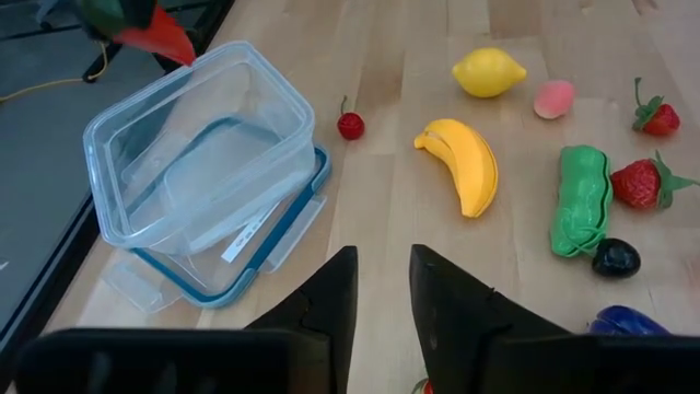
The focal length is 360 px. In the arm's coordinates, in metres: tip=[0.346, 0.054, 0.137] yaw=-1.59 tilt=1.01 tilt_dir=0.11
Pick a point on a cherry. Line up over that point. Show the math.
Cherry: pixel (350, 126)
Going straight down, the gripper lands at: (419, 366)
Error right in the picture: about -0.039 m
Error up in the picture: about 0.207 m
Picture right, in the arm's axes = (cos(yaw), sin(yaw)) = (cos(-1.59), sin(-1.59)) = (-0.019, -1.000)
Picture up, in the arm's axes = (-sin(yaw), cos(yaw)) = (1.000, -0.019)
Move = error right * picture right + error up * picture up = -0.039 * (-0.019, -1.000) + 0.207 * (1.000, -0.019) = (0.208, 0.035) m
Target = tip + move = (0.346, 0.054) + (0.208, 0.035) = (0.554, 0.089) m
Distance to move = sqrt(0.208^2 + 0.035^2) = 0.211 m
Lined up before the move (within 0.02 m)? 0.211 >= 0.02, so no
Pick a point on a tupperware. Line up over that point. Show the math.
Tupperware: pixel (209, 164)
Going straight down, the gripper lands at: (419, 366)
Error right in the picture: about -0.187 m
Error up in the picture: about 0.195 m
Picture right, in the arm's axes = (cos(yaw), sin(yaw)) = (cos(-1.59), sin(-1.59)) = (-0.019, -1.000)
Picture up, in the arm's axes = (-sin(yaw), cos(yaw)) = (1.000, -0.019)
Move = error right * picture right + error up * picture up = -0.187 * (-0.019, -1.000) + 0.195 * (1.000, -0.019) = (0.199, 0.183) m
Target = tip + move = (0.346, 0.054) + (0.199, 0.183) = (0.545, 0.237) m
Distance to move = sqrt(0.199^2 + 0.183^2) = 0.270 m
Lined up before the move (within 0.02 m)? 0.270 >= 0.02, so no
